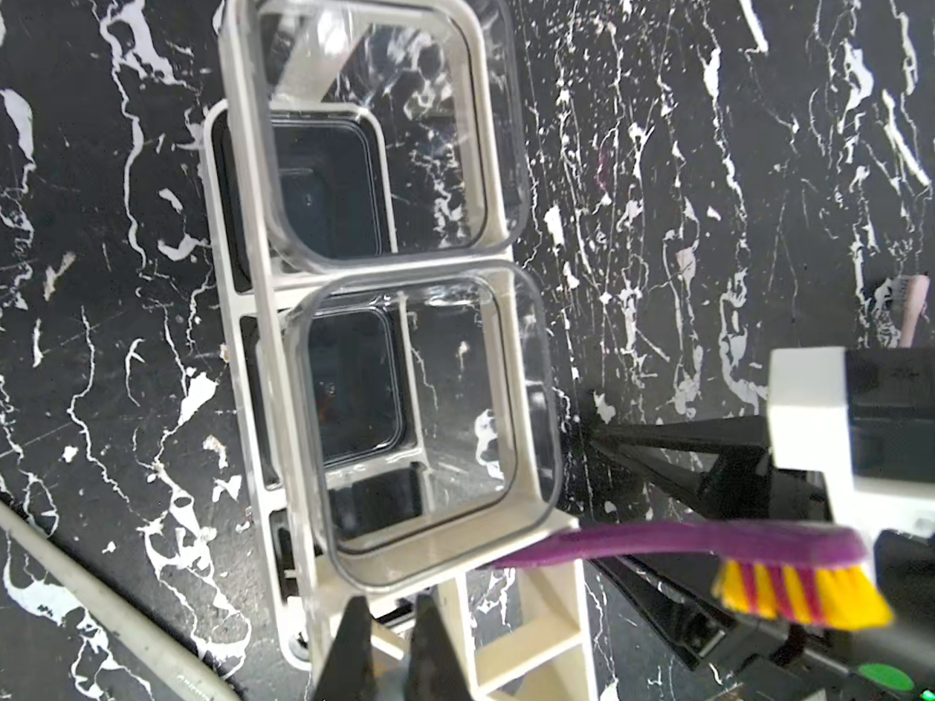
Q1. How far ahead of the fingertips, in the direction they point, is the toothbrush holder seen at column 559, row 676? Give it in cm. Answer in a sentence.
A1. The remaining forward travel before the fingers are even with the toothbrush holder seen at column 559, row 676 is 3.1 cm.

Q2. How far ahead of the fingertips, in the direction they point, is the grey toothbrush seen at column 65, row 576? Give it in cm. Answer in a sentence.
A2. The remaining forward travel before the fingers are even with the grey toothbrush seen at column 65, row 576 is 8.1 cm.

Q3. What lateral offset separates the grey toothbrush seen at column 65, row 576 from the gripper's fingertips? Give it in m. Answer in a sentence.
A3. The lateral move that lines the hand up with the grey toothbrush seen at column 65, row 576 is 0.136 m to the left.

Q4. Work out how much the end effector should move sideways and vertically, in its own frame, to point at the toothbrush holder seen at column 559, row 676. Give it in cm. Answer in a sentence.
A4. The alignment correction needed for the toothbrush holder seen at column 559, row 676 in the gripper's frame is 5.1 cm to the right and 6.7 cm down.

